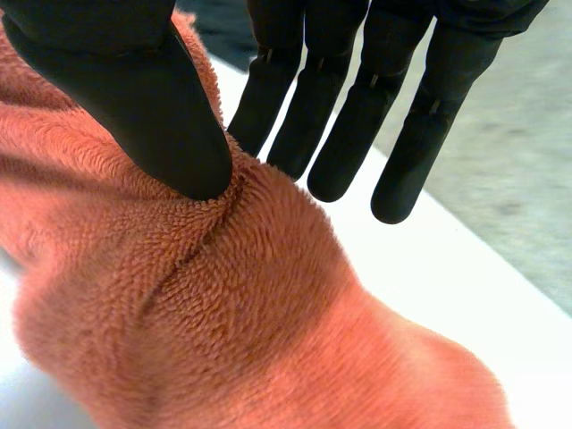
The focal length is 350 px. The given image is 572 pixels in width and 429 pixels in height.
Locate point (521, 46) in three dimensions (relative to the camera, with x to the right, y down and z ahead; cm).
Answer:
(36.6, -25.3, 53.5)

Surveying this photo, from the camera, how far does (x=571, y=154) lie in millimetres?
519

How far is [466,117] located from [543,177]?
5.95 inches

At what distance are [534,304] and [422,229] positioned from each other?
19.2cm

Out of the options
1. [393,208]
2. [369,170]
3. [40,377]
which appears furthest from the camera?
[369,170]

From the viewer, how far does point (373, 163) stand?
576 mm

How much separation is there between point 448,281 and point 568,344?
20.1 centimetres

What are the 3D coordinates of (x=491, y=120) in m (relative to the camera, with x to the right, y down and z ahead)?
(0.341, -0.150, 0.572)

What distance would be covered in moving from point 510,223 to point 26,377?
647 mm

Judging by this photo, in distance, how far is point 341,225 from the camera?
1.322ft

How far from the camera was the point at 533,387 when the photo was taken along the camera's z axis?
1.202 feet

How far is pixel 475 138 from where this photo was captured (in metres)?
0.59

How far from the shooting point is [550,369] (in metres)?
0.40

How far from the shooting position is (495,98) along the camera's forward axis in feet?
1.85

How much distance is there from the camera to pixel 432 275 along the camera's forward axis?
0.42 metres

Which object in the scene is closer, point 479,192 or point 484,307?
point 484,307

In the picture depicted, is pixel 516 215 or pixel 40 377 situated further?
pixel 516 215

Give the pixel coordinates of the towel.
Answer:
(233,332)
